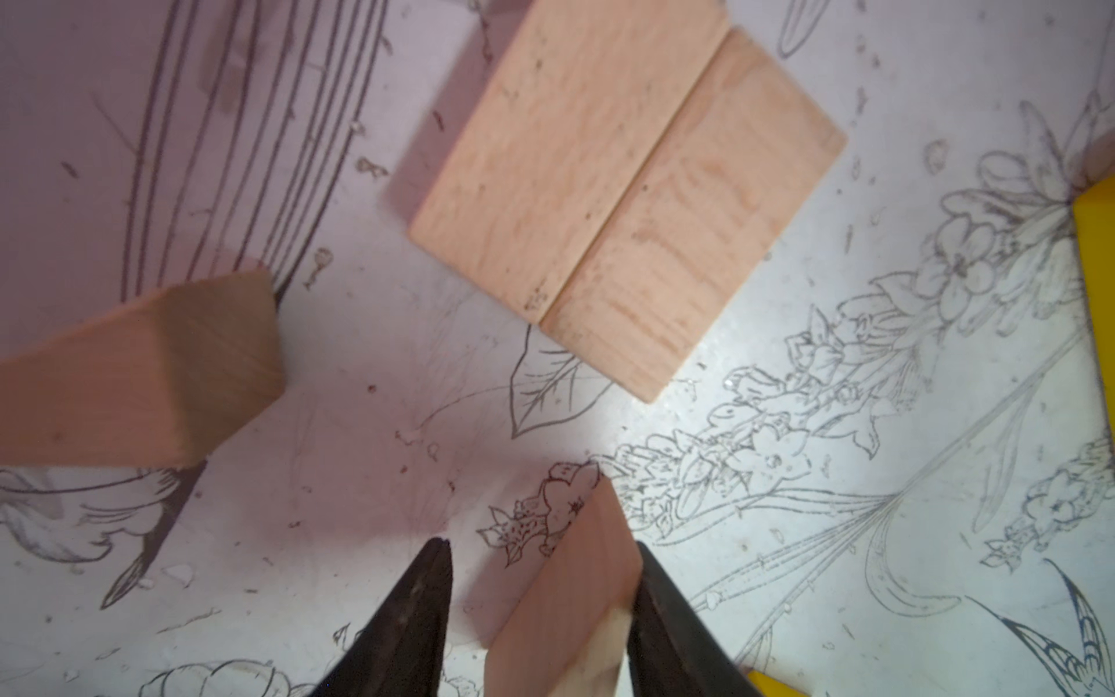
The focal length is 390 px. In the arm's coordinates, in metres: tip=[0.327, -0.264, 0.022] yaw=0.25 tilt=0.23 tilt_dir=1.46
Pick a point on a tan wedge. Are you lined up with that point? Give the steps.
Tan wedge: pixel (572, 597)
Going straight down, the gripper lands at: (536, 528)
Offset right in the image ≈ 0.007 m
Offset up in the image ≈ -0.004 m
Image right, in the arm's axes = (cos(yaw), sin(yaw)) = (cos(0.25), sin(0.25)) = (0.969, 0.247)
Image up, in the arm's axes = (-sin(yaw), cos(yaw)) = (-0.247, 0.969)
Move = offset right × image right + offset up × image up = 0.007 × (0.969, 0.247) + (-0.004) × (-0.247, 0.969) = (0.008, -0.002) m
Target = tip + move = (0.327, -0.264) + (0.008, -0.002) = (0.335, -0.266) m
Distance to move = √(0.008² + (-0.002)²) = 0.008 m
Lined up (within 0.02 m)? 0.008 < 0.02, so yes
